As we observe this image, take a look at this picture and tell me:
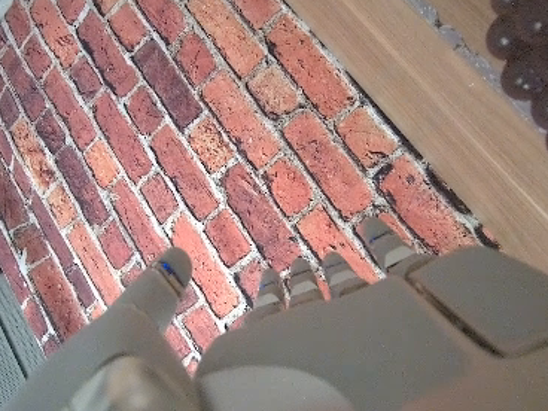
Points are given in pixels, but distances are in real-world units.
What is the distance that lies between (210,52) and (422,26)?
0.414 m

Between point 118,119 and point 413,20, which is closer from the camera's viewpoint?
point 413,20

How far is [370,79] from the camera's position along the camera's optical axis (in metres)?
0.477

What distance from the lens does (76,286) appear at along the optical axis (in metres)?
0.683

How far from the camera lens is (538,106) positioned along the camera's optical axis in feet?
0.474

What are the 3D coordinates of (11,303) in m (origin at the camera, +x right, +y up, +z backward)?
(-1.189, -0.405, -1.397)

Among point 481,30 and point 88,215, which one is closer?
point 481,30

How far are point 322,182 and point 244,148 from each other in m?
0.145

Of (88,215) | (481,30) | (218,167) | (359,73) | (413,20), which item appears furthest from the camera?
(88,215)

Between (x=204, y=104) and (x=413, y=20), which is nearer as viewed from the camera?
(x=413, y=20)

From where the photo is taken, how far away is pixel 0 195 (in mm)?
738

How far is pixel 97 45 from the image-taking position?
66.9cm

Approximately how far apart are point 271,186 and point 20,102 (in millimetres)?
628

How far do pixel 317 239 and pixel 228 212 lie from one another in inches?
6.32

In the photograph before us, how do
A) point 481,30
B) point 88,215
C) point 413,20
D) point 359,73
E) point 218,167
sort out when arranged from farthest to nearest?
point 88,215 → point 218,167 → point 359,73 → point 413,20 → point 481,30

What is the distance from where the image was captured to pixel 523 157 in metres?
0.291

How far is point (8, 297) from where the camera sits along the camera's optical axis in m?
1.404

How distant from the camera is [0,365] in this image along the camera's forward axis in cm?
121.8

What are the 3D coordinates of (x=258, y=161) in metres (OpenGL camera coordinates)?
(-0.028, 0.068, -0.570)

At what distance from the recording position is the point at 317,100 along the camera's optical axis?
0.555 m

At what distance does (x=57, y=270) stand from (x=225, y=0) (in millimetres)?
617

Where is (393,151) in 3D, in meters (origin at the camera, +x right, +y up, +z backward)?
(0.181, 0.075, -0.525)

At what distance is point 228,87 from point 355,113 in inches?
8.77
